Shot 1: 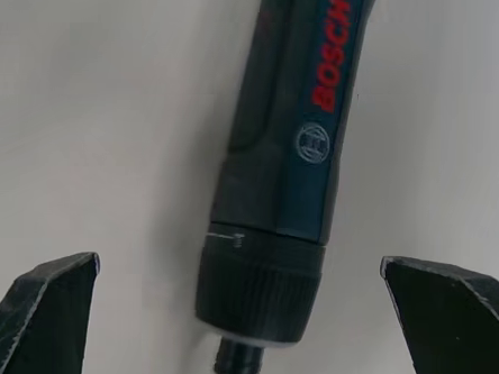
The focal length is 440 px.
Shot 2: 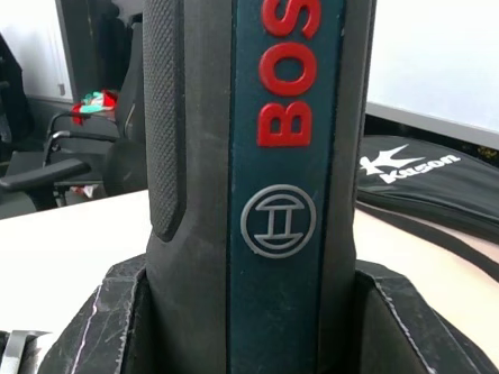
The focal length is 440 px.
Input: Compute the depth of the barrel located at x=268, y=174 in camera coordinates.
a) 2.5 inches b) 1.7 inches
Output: a)
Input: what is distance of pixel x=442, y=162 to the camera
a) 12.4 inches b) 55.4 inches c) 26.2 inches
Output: c)
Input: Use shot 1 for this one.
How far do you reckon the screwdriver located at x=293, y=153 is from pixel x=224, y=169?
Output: 0.8 inches
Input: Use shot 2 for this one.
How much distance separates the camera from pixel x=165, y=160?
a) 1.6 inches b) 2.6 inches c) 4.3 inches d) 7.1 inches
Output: b)
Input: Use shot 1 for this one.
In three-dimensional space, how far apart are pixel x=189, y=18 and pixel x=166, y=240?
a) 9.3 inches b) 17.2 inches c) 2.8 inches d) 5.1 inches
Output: c)
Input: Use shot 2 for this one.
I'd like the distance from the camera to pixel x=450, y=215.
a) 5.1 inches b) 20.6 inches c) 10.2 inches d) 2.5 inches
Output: b)
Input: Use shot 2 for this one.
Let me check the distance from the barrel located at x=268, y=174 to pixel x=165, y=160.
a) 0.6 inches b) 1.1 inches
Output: a)
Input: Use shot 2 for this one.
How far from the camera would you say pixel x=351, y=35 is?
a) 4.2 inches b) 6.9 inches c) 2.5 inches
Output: c)
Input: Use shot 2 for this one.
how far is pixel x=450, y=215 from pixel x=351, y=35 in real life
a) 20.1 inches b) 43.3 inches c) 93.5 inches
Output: a)
